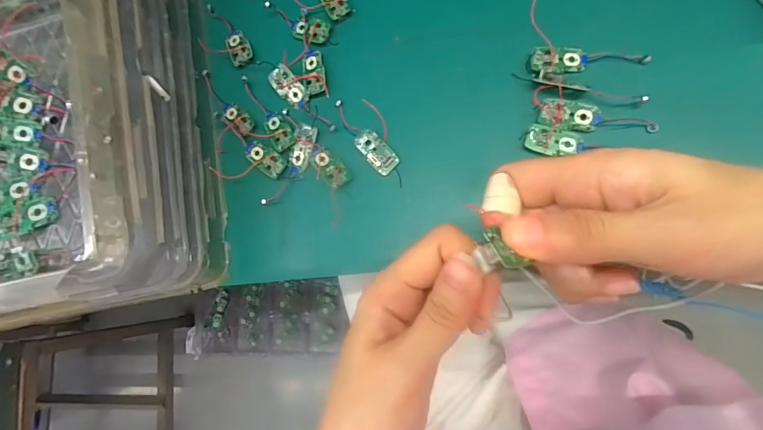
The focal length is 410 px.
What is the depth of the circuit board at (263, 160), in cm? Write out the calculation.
Opposite edges: (246, 146), (283, 172)
Physical size ~ 3.6 cm
Apparent size = sqrt((283 - 246)**2 + (172 - 146)**2) = 45 px
Distance = focal length * physical size / apparent size = 410 * 3.6 / 45 = 32.8 cm
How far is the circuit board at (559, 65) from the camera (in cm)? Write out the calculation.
Opposite edges: (527, 60), (587, 60)
Physical size ~ 4.2 cm
Apparent size = 587 - 527 = 60 px
Distance = focal length * physical size / apparent size = 410 * 4.2 / 60 = 28.7 cm
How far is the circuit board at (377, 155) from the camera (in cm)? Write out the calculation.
Opposite edges: (360, 133), (393, 170)
Physical size ~ 3.8 cm
Apparent size = sqrt((393 - 360)**2 + (170 - 133)**2) = 50 px
Distance = focal length * physical size / apparent size = 410 * 3.8 / 50 = 31.2 cm
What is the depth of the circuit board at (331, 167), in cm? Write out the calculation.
Opposite edges: (313, 150), (348, 182)
Physical size ~ 3.7 cm
Apparent size = sqrt((348 - 313)**2 + (182 - 150)**2) = 47 px
Distance = focal length * physical size / apparent size = 410 * 3.7 / 47 = 32.3 cm
